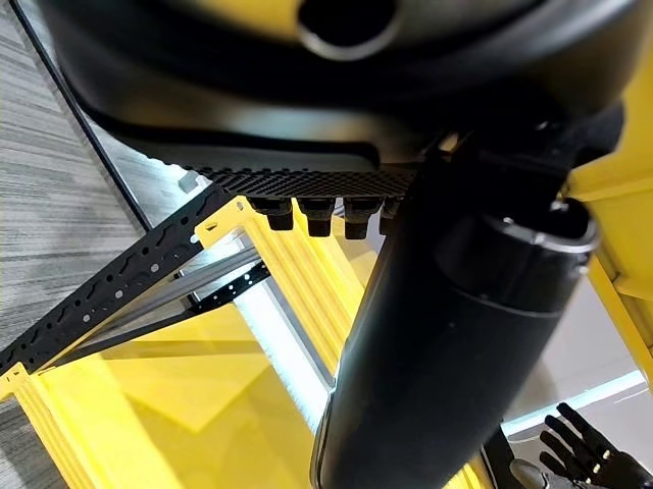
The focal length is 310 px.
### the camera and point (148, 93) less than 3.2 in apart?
Yes

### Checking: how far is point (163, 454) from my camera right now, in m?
0.403 m

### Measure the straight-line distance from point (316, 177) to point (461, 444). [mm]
64 mm

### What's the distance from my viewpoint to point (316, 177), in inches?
2.8 in

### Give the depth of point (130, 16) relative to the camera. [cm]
3.6 cm

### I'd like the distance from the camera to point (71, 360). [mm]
394 mm

